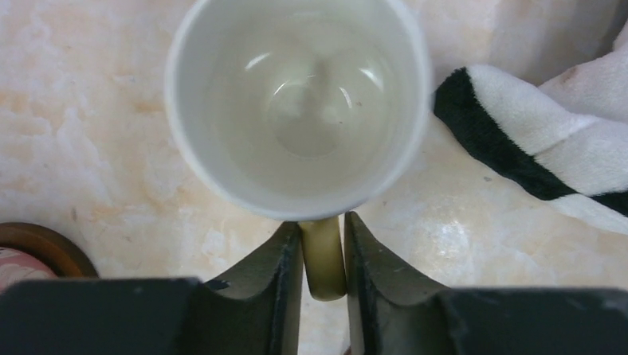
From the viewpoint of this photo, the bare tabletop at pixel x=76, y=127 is 21cm away.
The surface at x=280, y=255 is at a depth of 10cm.
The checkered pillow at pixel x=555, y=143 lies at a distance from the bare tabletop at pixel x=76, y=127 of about 26cm.
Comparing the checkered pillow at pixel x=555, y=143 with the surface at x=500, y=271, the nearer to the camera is the checkered pillow at pixel x=555, y=143.
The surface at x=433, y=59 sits 20cm from the camera.
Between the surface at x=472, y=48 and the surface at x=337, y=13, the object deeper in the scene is the surface at x=472, y=48.
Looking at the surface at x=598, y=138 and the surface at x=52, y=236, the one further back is the surface at x=52, y=236.
